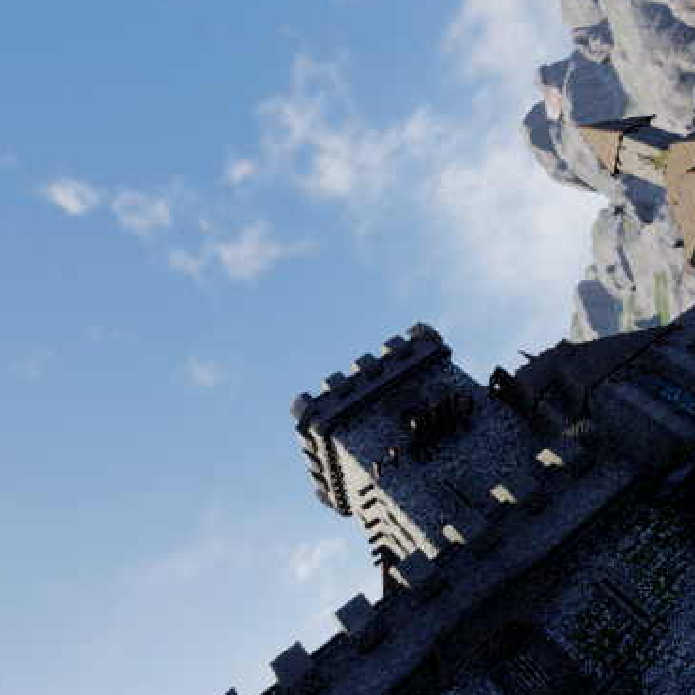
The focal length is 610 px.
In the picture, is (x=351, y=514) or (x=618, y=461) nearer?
(x=618, y=461)

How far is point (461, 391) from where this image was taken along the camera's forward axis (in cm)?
3941

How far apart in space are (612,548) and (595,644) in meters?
4.11

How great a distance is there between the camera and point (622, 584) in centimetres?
2410

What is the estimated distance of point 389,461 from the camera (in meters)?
36.3

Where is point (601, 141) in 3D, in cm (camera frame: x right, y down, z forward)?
(2199, -1776, 5180)

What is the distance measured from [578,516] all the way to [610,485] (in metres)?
2.21

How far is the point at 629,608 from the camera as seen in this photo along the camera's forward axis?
2329cm

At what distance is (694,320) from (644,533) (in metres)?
30.6

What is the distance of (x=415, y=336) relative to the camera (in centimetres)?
4289

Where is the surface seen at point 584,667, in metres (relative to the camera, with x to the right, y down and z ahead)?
(8.66, 11.62, 22.06)

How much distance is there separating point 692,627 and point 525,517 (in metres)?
7.00

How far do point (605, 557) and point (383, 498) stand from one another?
44.4 ft

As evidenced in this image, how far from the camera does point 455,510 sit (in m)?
33.5

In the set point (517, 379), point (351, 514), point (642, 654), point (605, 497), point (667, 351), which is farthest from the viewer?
point (351, 514)

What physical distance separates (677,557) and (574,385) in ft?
32.9

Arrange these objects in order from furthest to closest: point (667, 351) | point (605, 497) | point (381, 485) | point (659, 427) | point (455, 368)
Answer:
point (455, 368) > point (381, 485) > point (667, 351) > point (659, 427) > point (605, 497)

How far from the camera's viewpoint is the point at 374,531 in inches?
1633

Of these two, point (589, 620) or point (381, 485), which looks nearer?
point (589, 620)

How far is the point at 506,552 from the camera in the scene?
25262 millimetres

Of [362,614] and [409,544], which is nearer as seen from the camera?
[362,614]

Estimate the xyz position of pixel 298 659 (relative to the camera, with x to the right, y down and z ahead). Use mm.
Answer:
(-1779, 11716, 22861)

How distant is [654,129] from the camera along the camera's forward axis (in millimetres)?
49586
